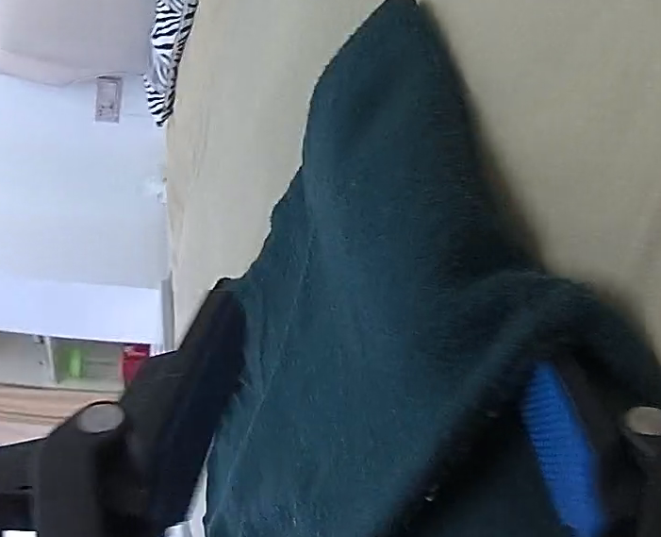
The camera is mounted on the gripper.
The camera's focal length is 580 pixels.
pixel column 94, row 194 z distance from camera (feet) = 7
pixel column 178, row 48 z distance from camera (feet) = 5
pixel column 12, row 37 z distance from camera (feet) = 6
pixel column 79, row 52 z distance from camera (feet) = 6
